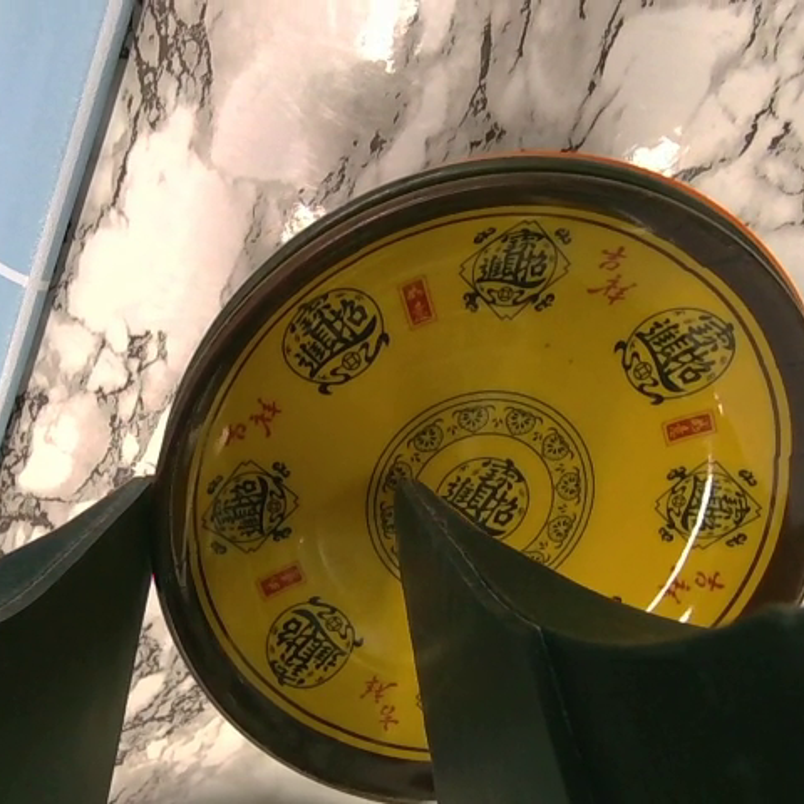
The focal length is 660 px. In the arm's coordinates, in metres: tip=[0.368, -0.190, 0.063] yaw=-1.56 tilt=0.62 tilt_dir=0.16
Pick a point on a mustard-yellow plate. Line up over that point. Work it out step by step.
Mustard-yellow plate: pixel (518, 335)
Spot straight below the gripper: (276, 492)
Gap right in the image ≈ 0.052 m
Gap up in the image ≈ 0.035 m
Image right, in the arm's axes = (cos(yaw), sin(yaw)) = (cos(-1.56), sin(-1.56)) = (0.011, -1.000)
Image up, in the arm's axes = (-sin(yaw), cos(yaw)) = (1.000, 0.011)
Move = gap right × image right + gap up × image up = 0.052 × (0.011, -1.000) + 0.035 × (1.000, 0.011) = (0.036, -0.052) m
Goal = tip + move = (0.368, -0.190) + (0.036, -0.052) = (0.404, -0.242) m
Distance to move = √(0.036² + (-0.052)²) = 0.063 m
Already lined up (within 0.02 m)? 0.063 ≥ 0.02, so no
